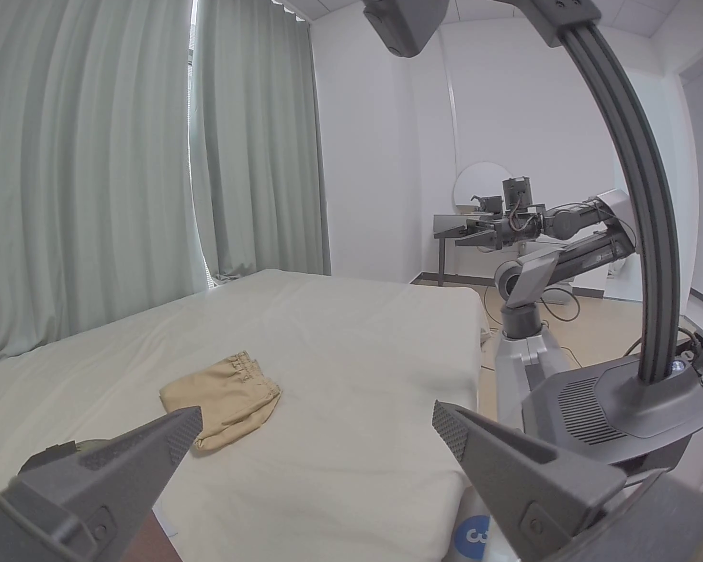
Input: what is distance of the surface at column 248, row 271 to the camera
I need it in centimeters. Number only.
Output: 172.5
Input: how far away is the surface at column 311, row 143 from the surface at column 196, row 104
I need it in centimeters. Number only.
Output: 117.3
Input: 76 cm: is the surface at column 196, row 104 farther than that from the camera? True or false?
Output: true
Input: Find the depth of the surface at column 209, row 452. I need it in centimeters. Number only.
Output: 35.2
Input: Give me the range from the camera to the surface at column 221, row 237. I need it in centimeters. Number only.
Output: 149.2
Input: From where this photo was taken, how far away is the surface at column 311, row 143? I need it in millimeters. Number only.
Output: 2143
